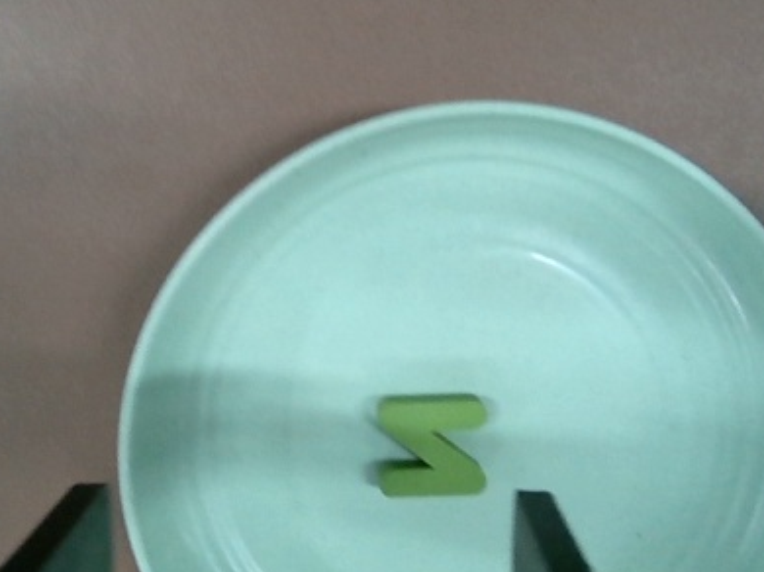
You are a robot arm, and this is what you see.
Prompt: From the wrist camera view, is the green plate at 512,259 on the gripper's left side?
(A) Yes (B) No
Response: (B) No

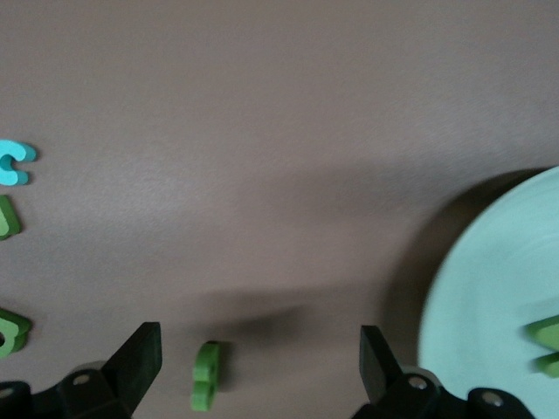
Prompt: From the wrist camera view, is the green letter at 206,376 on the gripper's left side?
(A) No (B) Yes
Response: (B) Yes

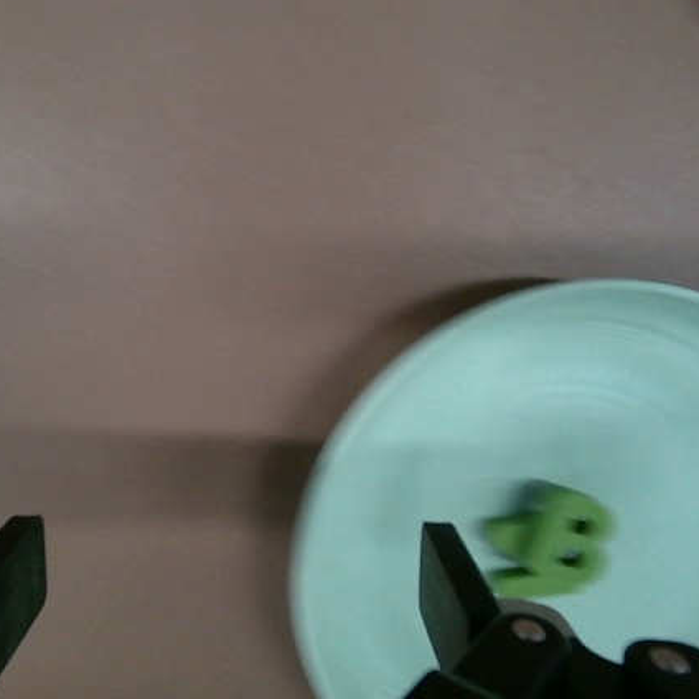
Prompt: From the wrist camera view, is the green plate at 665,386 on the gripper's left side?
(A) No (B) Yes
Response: (A) No

